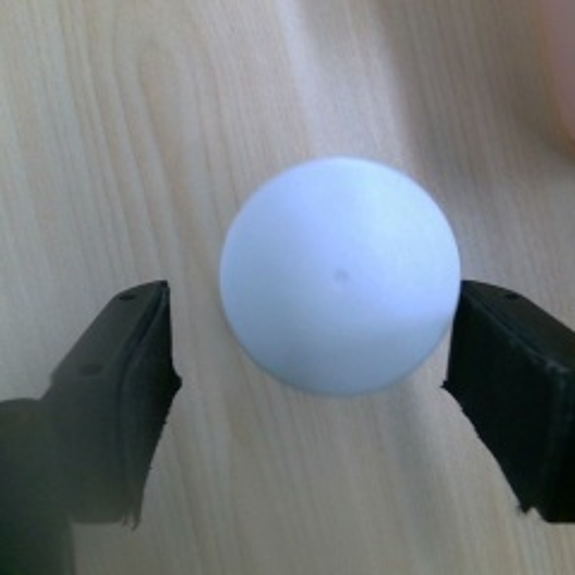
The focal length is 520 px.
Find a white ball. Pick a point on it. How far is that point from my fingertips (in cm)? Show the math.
Where the fingertips would meet: pixel (306, 317), depth ≈ 11.2 cm
White ball: pixel (341, 257), depth ≈ 8.6 cm
Forward = object depth - fingertip depth = 8.6 - 11.2 = -2.6 cm
Right of the fingertips ≈ 0.4 cm
Down from the fingertips ≈ -1.1 cm
Distance = √(forward² + right² + down²) = √((-2.6)² + 0.4² + (-1.1)²) = 2.9 cm
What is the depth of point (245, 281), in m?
0.089
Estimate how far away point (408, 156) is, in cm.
13.9
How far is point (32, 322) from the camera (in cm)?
14.5
